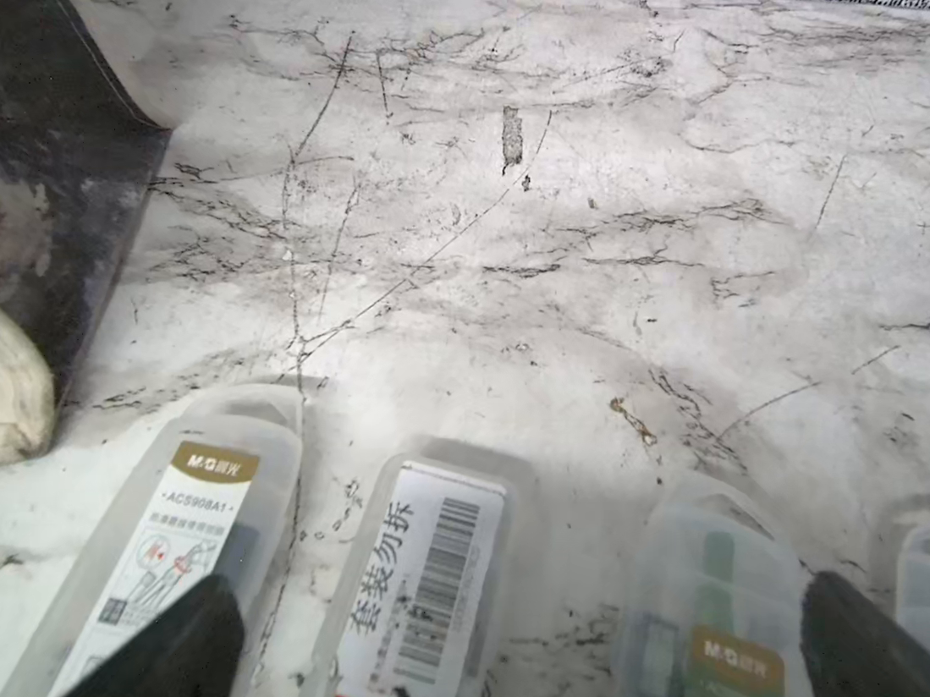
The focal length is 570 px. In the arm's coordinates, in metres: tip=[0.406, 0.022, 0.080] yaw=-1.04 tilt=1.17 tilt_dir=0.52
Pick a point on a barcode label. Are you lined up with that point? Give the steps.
Barcode label: pixel (431, 611)
Spot straight below the gripper: (521, 687)
Offset right in the picture ≈ -0.022 m
Offset up in the picture ≈ 0.012 m
Picture right, in the arm's axes = (cos(yaw), sin(yaw)) = (cos(-1.04), sin(-1.04)) = (0.506, -0.862)
Picture up, in the arm's axes = (-sin(yaw), cos(yaw)) = (0.862, 0.506)
Move = offset right * picture right + offset up * picture up = -0.022 * (0.506, -0.862) + 0.012 * (0.862, 0.506) = (-0.001, 0.025) m
Goal = tip + move = (0.406, 0.022) + (-0.001, 0.025) = (0.405, 0.047) m
Length of the move = sqrt((-0.001)^2 + 0.025^2) = 0.025 m
Lined up (within 0.02 m)? 0.025 >= 0.02, so no
